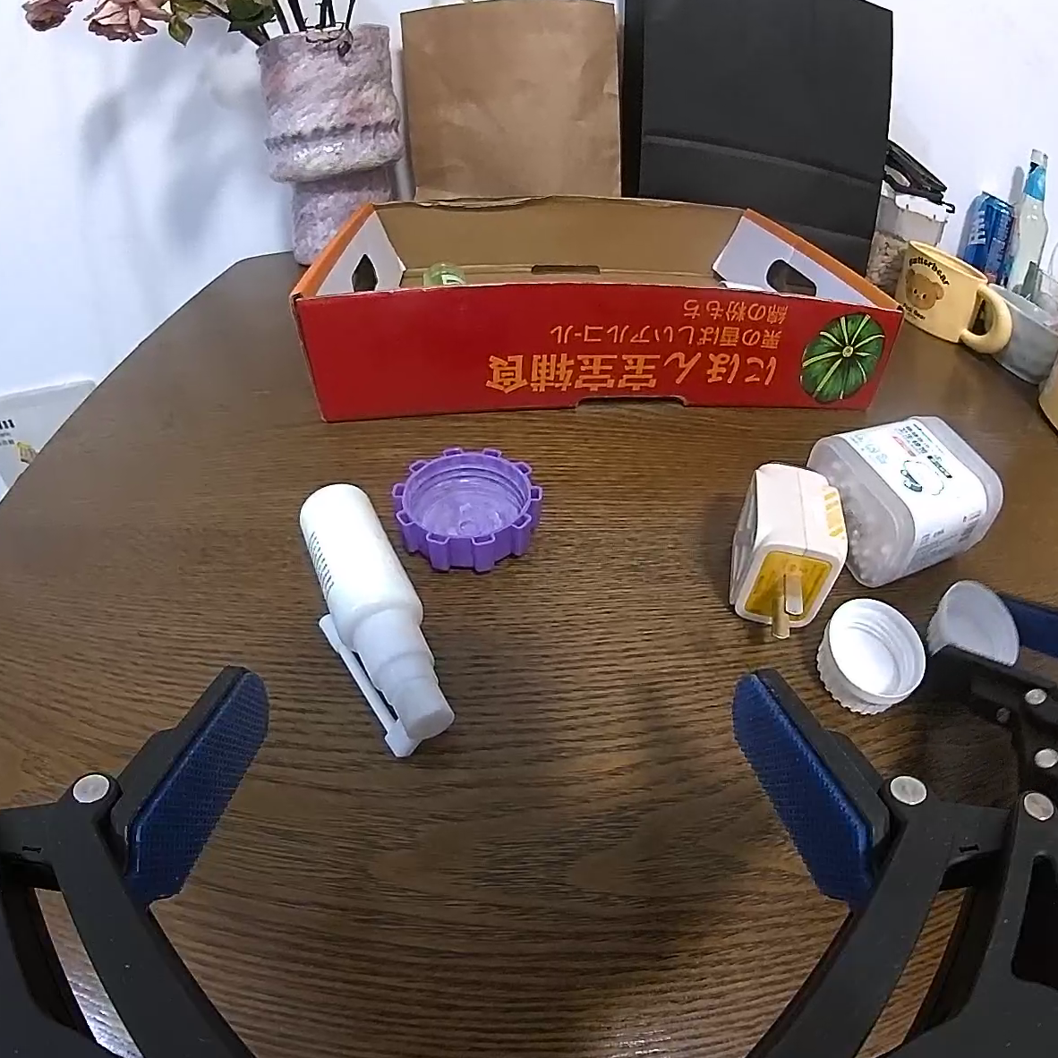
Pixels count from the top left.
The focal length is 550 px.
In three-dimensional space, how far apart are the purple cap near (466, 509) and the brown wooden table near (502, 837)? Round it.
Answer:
Around 11 cm.
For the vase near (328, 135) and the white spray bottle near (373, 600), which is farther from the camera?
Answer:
The vase.
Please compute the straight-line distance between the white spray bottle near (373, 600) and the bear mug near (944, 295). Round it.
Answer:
Around 55 cm.
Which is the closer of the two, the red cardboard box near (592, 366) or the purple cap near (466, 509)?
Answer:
The purple cap.
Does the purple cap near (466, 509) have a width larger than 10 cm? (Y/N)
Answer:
N.
